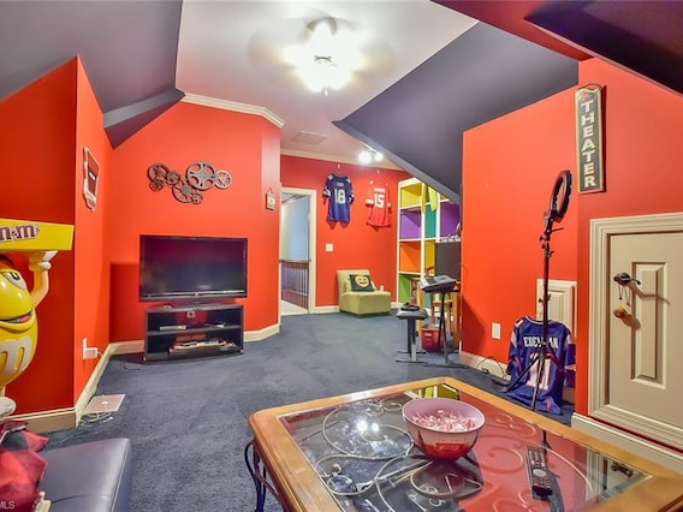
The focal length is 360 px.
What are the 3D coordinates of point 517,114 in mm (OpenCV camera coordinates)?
(1415, -1134, 2860)

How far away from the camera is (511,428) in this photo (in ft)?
3.84

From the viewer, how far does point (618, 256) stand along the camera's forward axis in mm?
1802

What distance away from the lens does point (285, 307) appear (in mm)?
6906

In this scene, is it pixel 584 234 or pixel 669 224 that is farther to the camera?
pixel 584 234

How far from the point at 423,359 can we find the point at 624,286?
1957 millimetres

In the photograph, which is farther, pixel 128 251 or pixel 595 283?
pixel 128 251

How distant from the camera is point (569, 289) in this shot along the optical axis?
8.31ft

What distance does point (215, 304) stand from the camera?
12.1ft

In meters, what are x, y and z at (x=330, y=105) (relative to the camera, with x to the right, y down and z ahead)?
(-0.13, -1.69, 4.03)

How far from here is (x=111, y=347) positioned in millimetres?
3501

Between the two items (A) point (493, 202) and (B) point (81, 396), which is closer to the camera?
(B) point (81, 396)

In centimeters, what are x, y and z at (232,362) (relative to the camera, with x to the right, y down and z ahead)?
(-100, 98, 333)

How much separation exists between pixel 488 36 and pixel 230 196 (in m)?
2.86

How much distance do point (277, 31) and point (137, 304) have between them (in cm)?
283

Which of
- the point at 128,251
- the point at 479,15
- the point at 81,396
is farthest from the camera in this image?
the point at 128,251

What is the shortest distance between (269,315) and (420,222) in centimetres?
326

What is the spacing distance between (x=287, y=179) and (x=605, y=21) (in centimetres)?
493

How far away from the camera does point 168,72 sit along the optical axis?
316 centimetres

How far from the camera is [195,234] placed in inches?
153

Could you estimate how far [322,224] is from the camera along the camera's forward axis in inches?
238

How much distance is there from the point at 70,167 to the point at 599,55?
258 cm

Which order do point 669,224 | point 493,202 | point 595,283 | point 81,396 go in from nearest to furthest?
point 669,224
point 595,283
point 81,396
point 493,202
